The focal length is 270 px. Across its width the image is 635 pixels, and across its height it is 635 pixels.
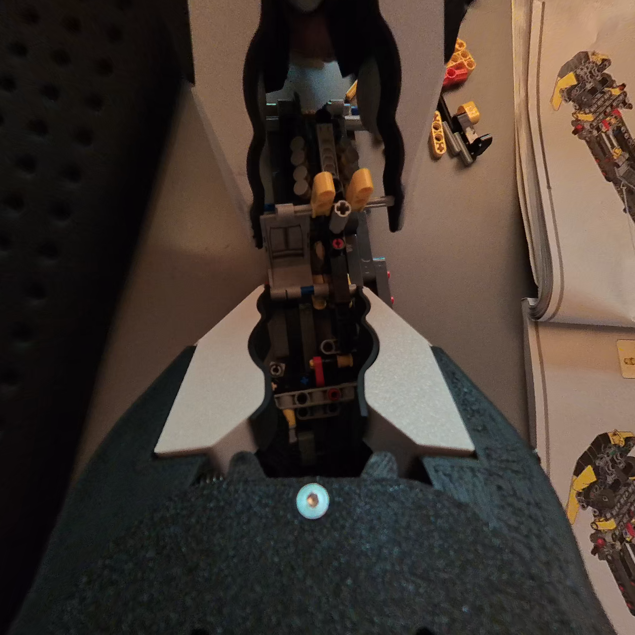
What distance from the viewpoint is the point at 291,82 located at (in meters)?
0.18

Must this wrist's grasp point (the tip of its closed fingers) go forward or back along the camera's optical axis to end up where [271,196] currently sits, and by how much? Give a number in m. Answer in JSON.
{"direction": "forward", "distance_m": 0.020}

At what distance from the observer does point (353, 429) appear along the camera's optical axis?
0.433 ft

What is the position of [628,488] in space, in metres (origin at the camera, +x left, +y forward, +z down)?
(-0.191, 0.164, 0.105)

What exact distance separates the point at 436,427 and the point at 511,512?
0.02 meters

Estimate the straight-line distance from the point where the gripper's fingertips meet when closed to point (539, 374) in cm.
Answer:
14.9

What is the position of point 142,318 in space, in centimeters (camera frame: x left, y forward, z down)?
(10.3, 15.7, 0.0)

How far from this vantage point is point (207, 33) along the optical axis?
0.09m

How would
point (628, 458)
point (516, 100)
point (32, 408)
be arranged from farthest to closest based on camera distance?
point (516, 100) > point (628, 458) > point (32, 408)

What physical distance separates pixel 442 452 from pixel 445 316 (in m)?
0.12

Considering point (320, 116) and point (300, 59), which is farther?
point (300, 59)

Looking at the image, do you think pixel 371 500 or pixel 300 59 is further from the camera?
pixel 300 59

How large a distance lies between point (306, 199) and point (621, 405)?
23.1 centimetres

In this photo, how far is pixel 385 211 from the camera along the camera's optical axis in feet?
0.57

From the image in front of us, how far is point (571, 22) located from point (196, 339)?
350 millimetres

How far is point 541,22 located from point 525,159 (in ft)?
0.37

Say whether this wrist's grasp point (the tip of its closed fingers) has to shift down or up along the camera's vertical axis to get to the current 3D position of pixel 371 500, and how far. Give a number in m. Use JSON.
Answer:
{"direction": "down", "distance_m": 0.049}

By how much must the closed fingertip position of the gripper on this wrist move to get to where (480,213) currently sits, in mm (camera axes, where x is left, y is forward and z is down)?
(-110, 27, -55)

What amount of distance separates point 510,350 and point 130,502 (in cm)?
20.0

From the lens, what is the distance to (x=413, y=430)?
6.6cm

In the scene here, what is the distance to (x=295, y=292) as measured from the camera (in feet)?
0.45

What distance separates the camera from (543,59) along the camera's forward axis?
0.633 ft

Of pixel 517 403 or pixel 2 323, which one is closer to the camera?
pixel 2 323

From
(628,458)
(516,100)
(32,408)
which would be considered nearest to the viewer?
(32,408)

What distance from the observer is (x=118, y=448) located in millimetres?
62

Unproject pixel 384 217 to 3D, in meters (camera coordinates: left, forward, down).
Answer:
(-0.044, 0.175, -0.065)

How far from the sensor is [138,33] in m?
0.15
